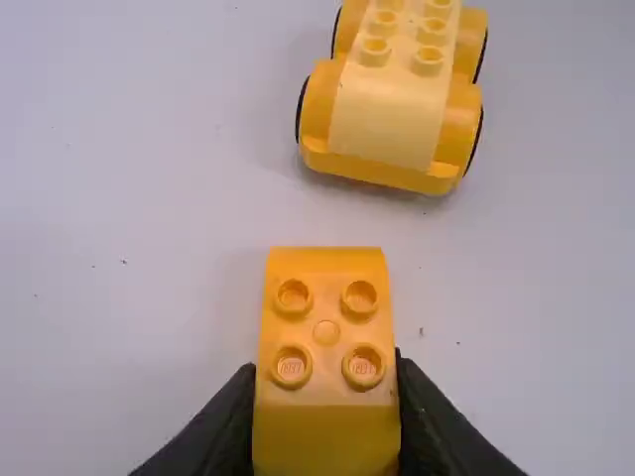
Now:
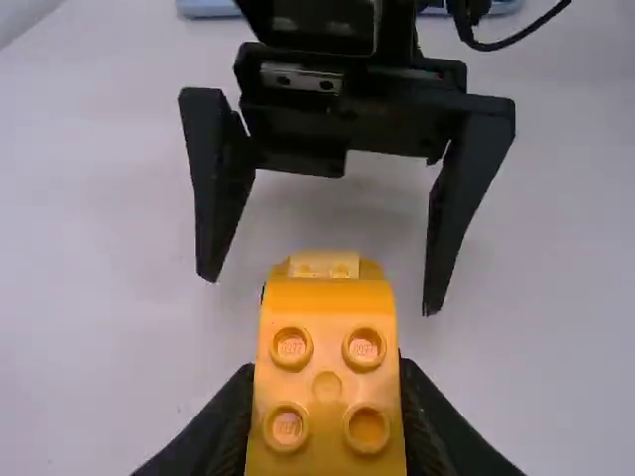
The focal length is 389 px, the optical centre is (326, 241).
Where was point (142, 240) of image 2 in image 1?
out of view
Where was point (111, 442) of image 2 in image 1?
[141, 142]
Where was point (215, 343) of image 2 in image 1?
[271, 81]
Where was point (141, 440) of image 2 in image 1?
[175, 145]
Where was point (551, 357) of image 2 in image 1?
out of view
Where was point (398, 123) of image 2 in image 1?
out of view
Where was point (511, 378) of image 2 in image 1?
[612, 165]
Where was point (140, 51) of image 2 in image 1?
out of view
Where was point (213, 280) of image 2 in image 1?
moved
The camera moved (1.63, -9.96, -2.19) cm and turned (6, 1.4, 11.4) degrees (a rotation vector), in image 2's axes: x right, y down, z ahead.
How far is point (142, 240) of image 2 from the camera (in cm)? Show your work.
In image 1: out of view, so can't triangulate
Estimated depth ≈ 24.6 cm
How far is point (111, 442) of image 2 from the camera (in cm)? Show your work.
In image 1: (141, 142)
Lens distortion: small
Without the rotation = (141, 142) rotated by (-6, -1.4, -11.4) degrees = (120, 222)
Shift in y = 222 − 442 = -220 px
Pixels from centre = 222 − 241 = -19 px
Depth = (focal length × move down − pixels from centre × move ahead) / shift = (389 × (-9.96) − (-19) × (-2.19)) / (-220) = (-3874.44 − 41.61) / (-220) = -3916.05 / (-220) = 17.8 cm
